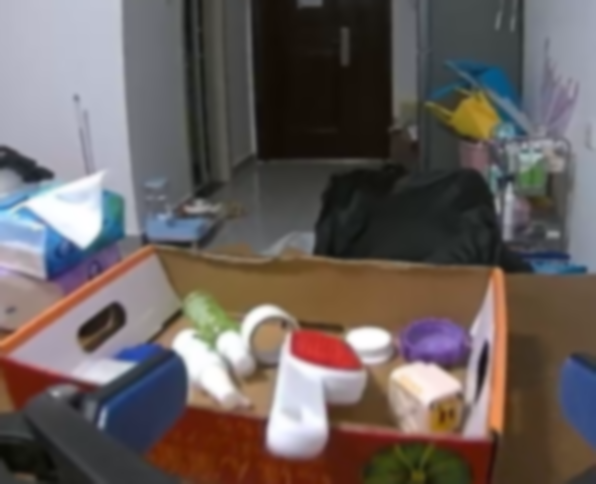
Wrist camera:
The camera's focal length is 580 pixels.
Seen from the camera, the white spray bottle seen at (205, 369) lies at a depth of 17 inches.
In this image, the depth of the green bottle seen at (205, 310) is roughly 20 inches.
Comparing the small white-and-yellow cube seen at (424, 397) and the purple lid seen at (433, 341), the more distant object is the purple lid.
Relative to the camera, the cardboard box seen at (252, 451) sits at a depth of 12 inches.
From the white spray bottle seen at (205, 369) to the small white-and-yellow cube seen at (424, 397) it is 7 inches.
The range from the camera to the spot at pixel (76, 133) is 110 inches.
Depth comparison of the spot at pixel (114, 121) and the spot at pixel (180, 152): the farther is the spot at pixel (180, 152).
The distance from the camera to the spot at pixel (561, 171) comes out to 73 inches.
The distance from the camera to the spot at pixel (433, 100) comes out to 108 inches.
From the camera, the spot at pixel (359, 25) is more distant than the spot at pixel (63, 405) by 172 inches.
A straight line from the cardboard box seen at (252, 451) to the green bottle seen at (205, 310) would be 8 inches long.
